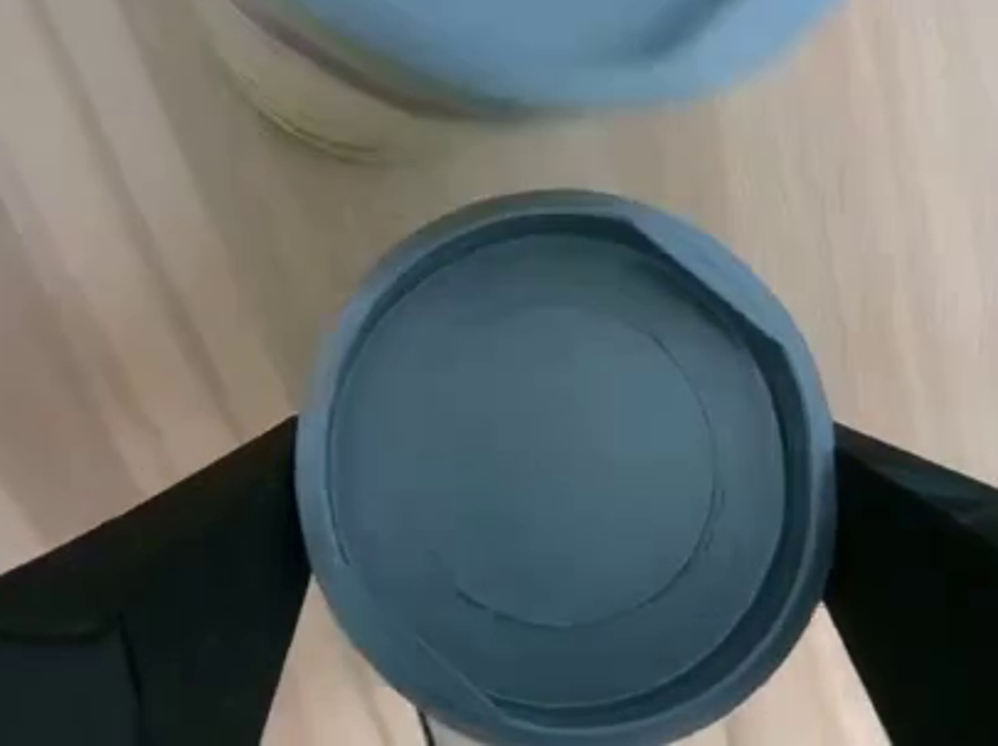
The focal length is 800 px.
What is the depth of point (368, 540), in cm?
9.2
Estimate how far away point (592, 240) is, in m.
0.096
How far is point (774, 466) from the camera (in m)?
0.094
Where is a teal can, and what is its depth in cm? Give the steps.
Pixel: (567, 464)
Endpoints: (296, 467), (834, 467)
Size in the image = 834 − 296 = 538 px
True size ≈ 6.1 cm
Depth = focal length × true size ÷ size in the image = 800 × 6.1 ÷ 538 = 9.1 cm
